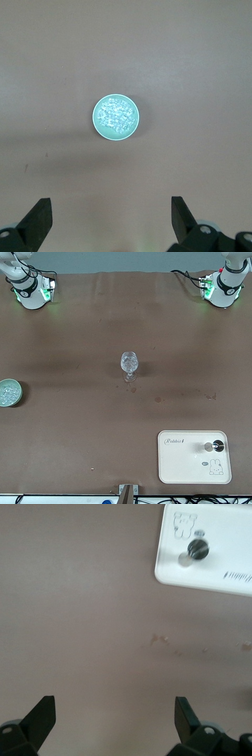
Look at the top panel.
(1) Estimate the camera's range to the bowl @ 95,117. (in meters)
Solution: 0.601 meters.
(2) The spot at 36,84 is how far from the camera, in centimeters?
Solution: I'd estimate 62.4 centimeters.
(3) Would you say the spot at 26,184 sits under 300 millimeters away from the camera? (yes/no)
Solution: no
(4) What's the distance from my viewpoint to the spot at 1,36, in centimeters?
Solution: Close to 60.4 centimeters.
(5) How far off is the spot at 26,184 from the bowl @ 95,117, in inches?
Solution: Just about 13.0 inches.
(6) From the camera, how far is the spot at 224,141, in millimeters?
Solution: The camera is 651 millimeters from the spot at 224,141.
